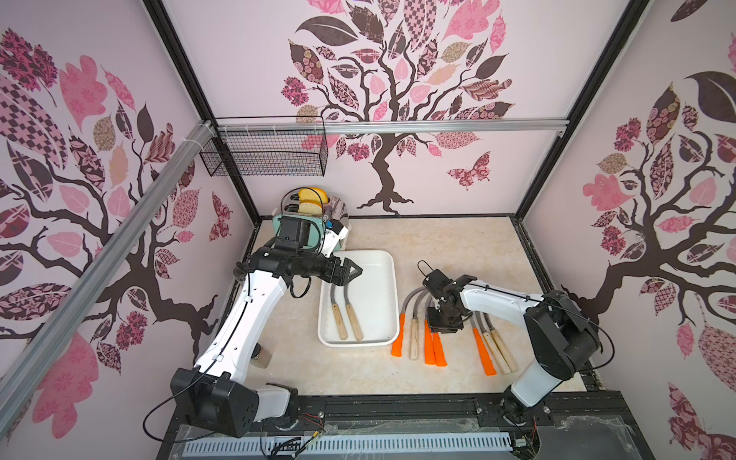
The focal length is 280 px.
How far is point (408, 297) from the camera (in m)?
0.989
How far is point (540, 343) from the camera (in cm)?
48.1
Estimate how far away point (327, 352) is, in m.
0.878
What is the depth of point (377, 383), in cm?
81.0
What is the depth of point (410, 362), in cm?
84.3
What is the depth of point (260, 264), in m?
0.519
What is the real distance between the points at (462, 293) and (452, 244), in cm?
51.9
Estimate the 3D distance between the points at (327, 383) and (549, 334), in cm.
61.2
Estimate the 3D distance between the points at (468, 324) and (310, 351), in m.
0.523
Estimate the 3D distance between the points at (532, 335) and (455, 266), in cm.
59.0
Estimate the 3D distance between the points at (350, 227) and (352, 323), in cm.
41.8
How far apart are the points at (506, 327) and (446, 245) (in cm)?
37.9
